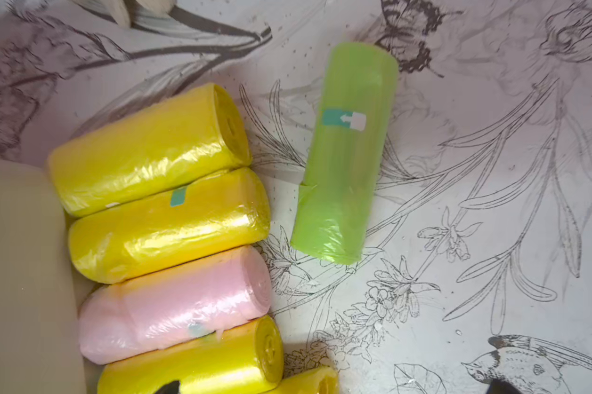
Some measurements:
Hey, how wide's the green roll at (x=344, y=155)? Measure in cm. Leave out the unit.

4.7

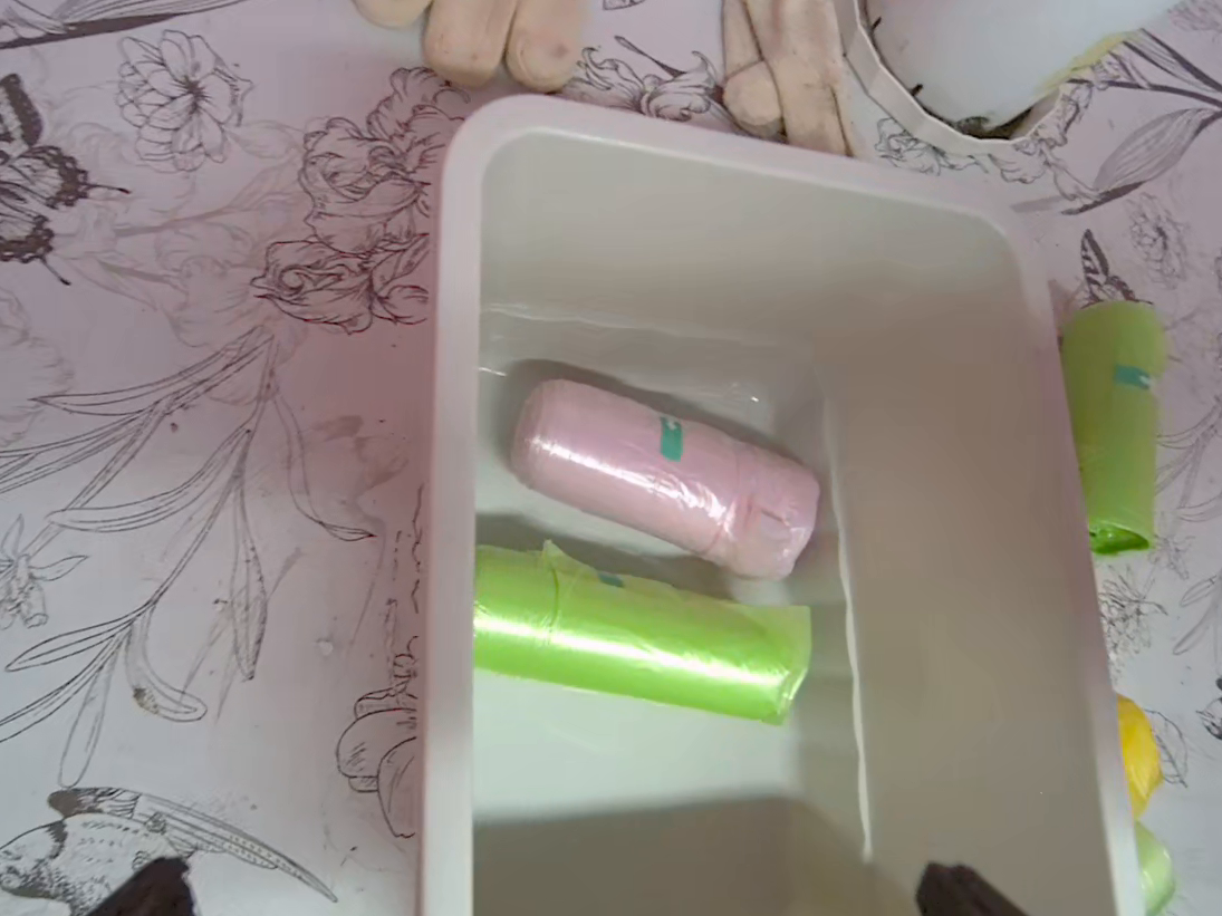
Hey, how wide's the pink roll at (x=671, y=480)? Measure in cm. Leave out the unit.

4.9

